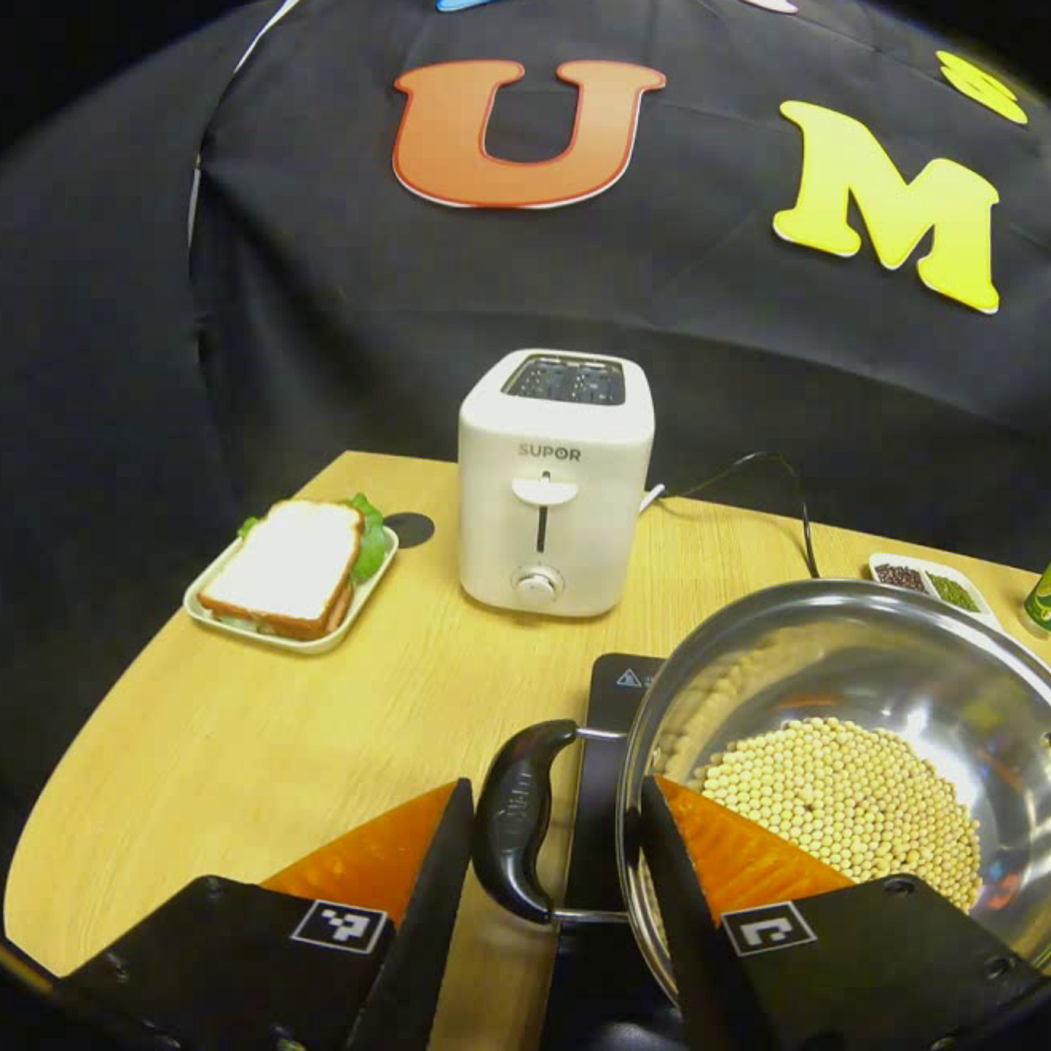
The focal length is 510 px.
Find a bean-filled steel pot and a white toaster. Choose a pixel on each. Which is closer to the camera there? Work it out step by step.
Bean-filled steel pot: pixel (826, 648), depth ≈ 23.1 cm
White toaster: pixel (557, 409), depth ≈ 29.5 cm
Compare the depths: 23.1 < 29.5
Closer: bean-filled steel pot
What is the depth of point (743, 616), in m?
0.211
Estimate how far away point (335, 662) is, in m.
0.293
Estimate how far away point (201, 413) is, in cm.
49.2
